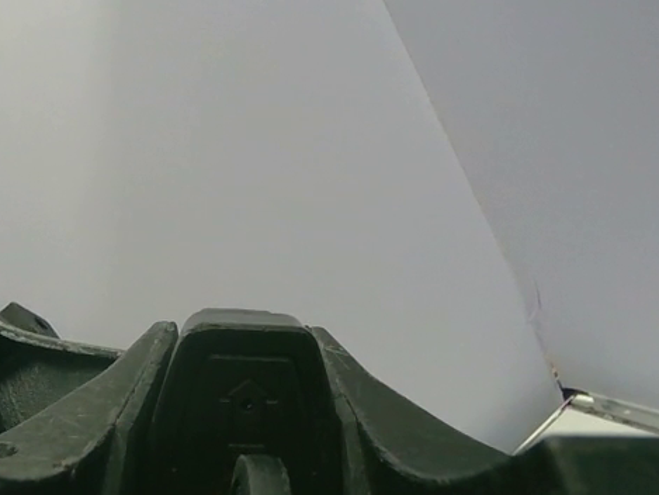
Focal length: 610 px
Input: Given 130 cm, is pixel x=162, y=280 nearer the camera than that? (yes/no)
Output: Yes
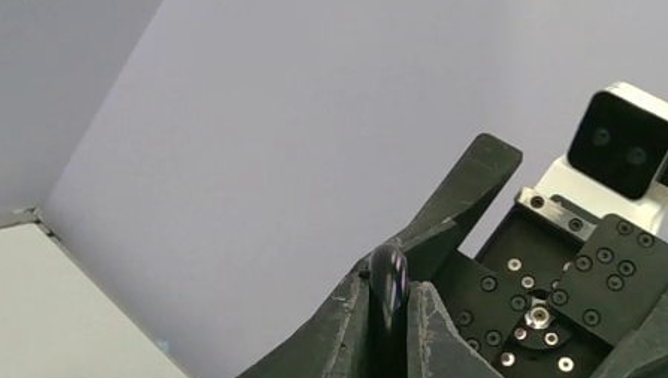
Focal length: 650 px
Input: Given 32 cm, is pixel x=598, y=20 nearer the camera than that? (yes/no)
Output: No
